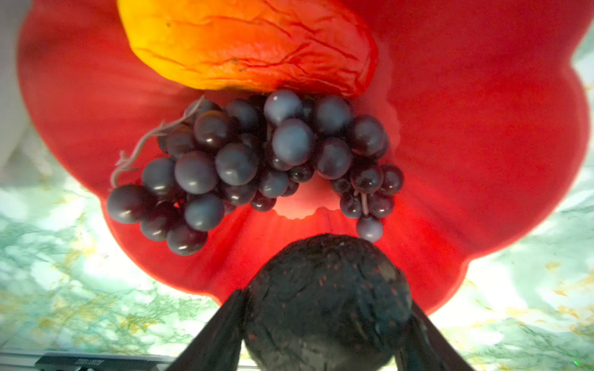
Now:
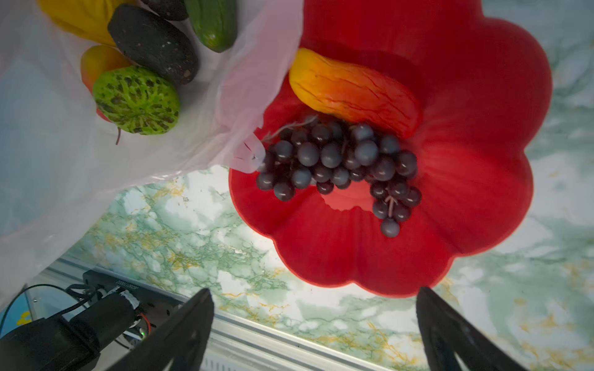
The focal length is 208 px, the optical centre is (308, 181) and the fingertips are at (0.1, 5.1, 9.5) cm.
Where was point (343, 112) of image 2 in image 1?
[241, 78]
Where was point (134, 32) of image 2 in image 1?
out of view
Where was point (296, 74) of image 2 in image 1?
[136, 33]
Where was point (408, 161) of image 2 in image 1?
[371, 133]
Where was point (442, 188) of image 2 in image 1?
[435, 155]
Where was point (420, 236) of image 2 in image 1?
[414, 230]
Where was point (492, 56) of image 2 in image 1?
out of view
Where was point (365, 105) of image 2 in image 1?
[272, 56]
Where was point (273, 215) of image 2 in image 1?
[205, 258]
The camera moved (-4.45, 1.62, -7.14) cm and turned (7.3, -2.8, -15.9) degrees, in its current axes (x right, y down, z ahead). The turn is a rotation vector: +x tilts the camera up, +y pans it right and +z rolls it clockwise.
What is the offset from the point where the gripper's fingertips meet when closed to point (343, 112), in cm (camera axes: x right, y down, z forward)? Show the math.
In image 1: (241, 78)
Lens distortion: small
Corrected for the turn = (241, 78) rotated by (-7.3, 2.8, 15.9) degrees = (280, 98)
Shift in x = 280 - 343 = -63 px
Pixels from centre = 280 - 308 = -28 px
Depth = (focal length × move right - pixels from centre × move ahead) / shift = (208 × (-4.45) - (-28) × (-7.14)) / (-63) = (-925.6 - 199.92) / (-63) = -1125.52 / (-63) = 17.9 cm
Right of the camera ≈ 3.0 cm
Down from the camera ≈ -5.6 cm
From the fingertips = (right, down, depth) - fingertips = (3.0, -5.6, 17.9) - (0.1, 5.1, 9.5) = (2.9, -10.7, 8.4) cm
Is that point where the fingertips would close? no
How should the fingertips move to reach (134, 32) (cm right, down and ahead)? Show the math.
In image 1: out of view, so can't triangulate
Depth by eye ≈ 19.8 cm
Right of the camera ≈ -16.7 cm
Down from the camera ≈ -13.3 cm
From the fingertips = (right, down, depth) - fingertips = (-16.7, -13.3, 19.8) - (0.1, 5.1, 9.5) = (-16.8, -18.4, 10.3) cm
Is that point where the fingertips would close? no
